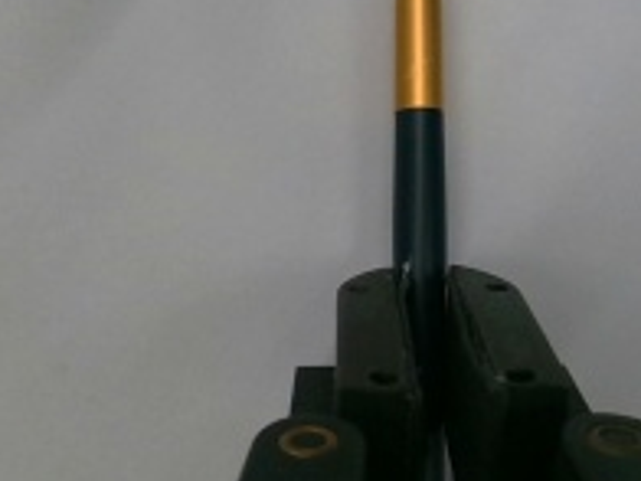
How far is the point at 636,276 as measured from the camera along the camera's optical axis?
109 millimetres

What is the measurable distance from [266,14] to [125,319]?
2.17 inches

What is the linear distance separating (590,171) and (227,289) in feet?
0.200

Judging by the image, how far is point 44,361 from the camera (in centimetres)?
11.7

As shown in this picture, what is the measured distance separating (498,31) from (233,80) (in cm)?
4.4

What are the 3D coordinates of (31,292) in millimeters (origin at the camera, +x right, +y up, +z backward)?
(-48, -9, -119)

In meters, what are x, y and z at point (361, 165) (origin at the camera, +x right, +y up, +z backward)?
(0.007, 0.012, -0.116)

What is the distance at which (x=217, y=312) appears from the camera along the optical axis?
0.378 feet

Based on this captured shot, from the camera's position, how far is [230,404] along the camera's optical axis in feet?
0.371

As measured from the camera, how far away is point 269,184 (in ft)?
0.384

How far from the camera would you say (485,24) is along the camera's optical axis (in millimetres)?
117

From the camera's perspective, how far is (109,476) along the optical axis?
114 millimetres

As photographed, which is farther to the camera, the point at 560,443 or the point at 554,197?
the point at 554,197

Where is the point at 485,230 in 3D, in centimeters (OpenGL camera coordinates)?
(2.6, 0.1, -11.3)

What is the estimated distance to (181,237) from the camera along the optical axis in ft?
0.385

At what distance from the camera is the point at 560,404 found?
68 millimetres

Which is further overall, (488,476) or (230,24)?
(230,24)

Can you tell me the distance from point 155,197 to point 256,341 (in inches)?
1.14

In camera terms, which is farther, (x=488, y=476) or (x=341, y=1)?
(x=341, y=1)

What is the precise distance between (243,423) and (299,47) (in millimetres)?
62
